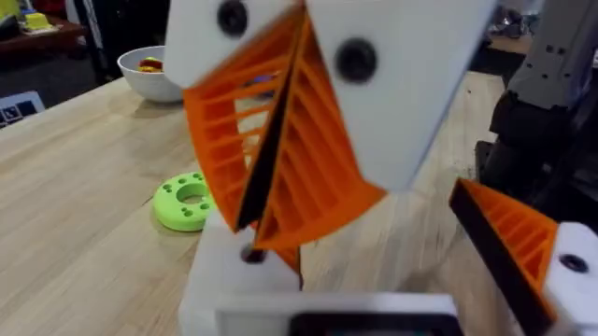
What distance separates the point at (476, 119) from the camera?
approx. 65.1 cm
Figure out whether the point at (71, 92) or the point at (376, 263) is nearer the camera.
the point at (376, 263)
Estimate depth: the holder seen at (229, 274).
approx. 12.0 cm
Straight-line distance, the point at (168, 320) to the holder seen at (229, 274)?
approx. 21.7 cm
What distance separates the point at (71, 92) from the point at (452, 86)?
approx. 316.7 cm
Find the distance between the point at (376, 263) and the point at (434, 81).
approx. 30.0 cm
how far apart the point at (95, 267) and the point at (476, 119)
approx. 65.8 cm
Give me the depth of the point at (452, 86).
approx. 8.6 cm
